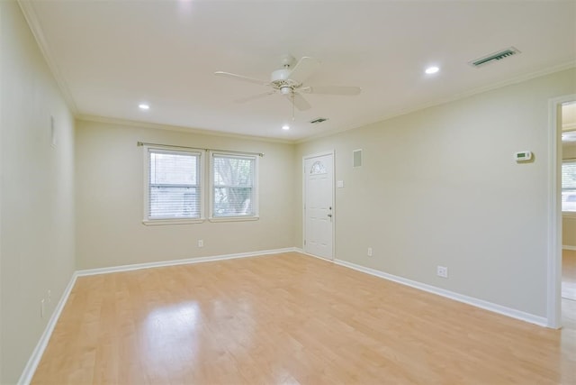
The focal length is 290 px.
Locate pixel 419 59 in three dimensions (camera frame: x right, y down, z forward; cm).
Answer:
(124, -125, 271)

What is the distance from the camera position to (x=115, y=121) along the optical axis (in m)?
4.82

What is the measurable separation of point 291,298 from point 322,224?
2466 millimetres

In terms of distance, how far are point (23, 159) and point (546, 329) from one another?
4.68m

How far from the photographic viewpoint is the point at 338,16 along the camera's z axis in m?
2.06

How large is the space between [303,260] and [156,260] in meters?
2.74

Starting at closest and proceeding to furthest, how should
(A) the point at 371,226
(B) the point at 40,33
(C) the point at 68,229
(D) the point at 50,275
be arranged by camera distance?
(B) the point at 40,33, (D) the point at 50,275, (C) the point at 68,229, (A) the point at 371,226

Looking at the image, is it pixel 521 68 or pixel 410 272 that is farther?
pixel 410 272

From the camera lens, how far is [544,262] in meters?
2.89

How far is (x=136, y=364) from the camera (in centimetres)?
219

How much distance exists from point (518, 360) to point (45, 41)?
182 inches

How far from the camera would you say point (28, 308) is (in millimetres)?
2059

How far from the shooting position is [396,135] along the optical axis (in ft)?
14.4

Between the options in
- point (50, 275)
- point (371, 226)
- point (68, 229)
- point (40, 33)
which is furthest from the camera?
point (371, 226)

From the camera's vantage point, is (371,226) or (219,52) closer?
(219,52)

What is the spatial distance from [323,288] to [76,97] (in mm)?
4177

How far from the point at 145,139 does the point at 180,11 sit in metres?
3.57

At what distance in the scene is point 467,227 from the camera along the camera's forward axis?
3506 millimetres

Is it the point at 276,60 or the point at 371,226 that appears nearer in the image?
the point at 276,60

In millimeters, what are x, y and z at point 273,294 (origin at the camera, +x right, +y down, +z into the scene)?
(-194, 1329, 3748)

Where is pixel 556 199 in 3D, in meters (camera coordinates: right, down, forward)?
(2.63, 0.07, 2.81)

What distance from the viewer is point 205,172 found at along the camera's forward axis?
562 centimetres

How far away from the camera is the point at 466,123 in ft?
11.5
